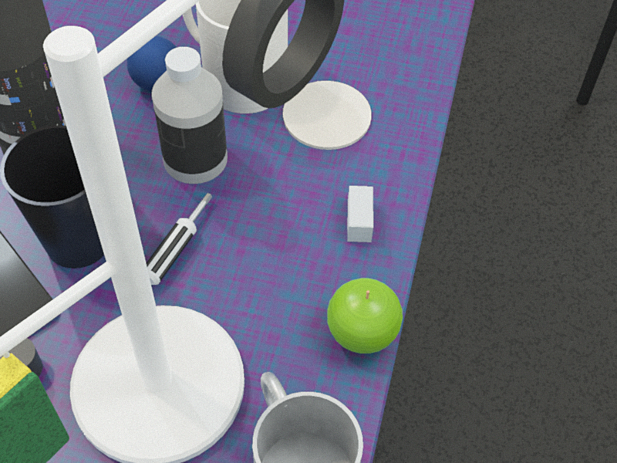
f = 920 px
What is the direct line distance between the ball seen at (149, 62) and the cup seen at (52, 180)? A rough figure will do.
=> 0.17 metres
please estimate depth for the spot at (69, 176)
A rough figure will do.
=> 0.83 metres
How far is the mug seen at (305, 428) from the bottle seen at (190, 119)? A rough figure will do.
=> 0.29 metres
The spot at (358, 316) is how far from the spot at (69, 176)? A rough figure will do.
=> 0.29 metres
